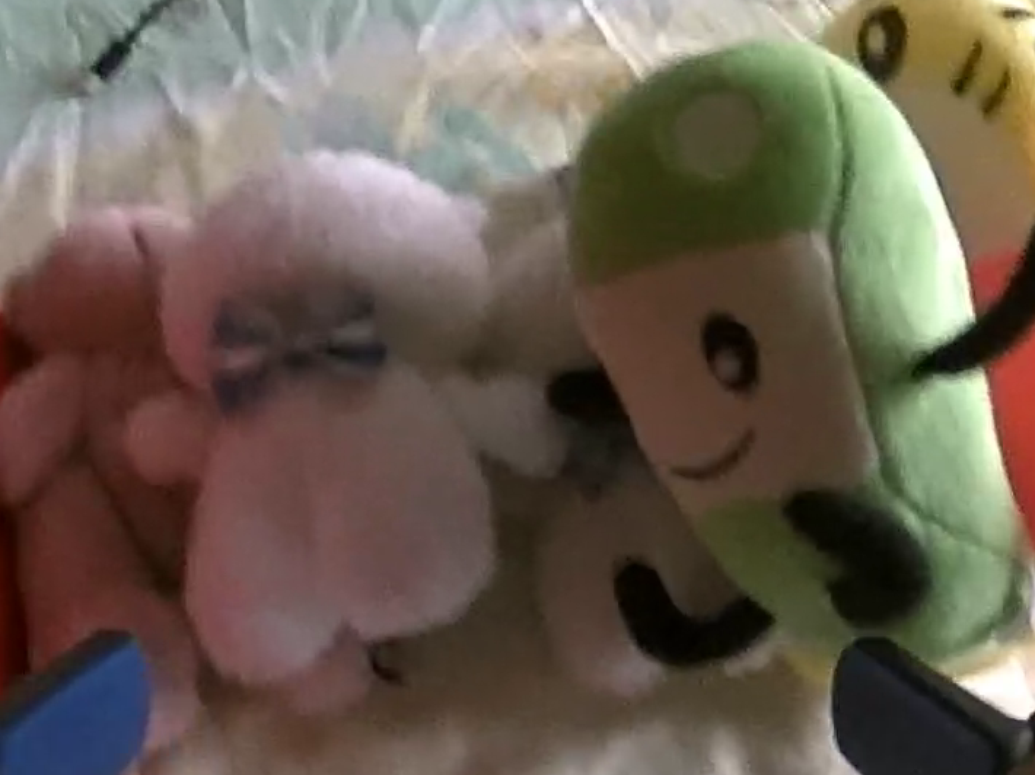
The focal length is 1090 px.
Splitting the image with a vertical line between the green smiling plush @ (770, 284) and the pink plush @ (324, 297), is the green smiling plush @ (770, 284) in the right or left part?
Answer: Right.
If the green smiling plush @ (770, 284) and the pink plush @ (324, 297) traded places in a tray, with the green smiling plush @ (770, 284) moving to where the pink plush @ (324, 297) is, which way in the image would the green smiling plush @ (770, 284) move, right or left?
Answer: Left.
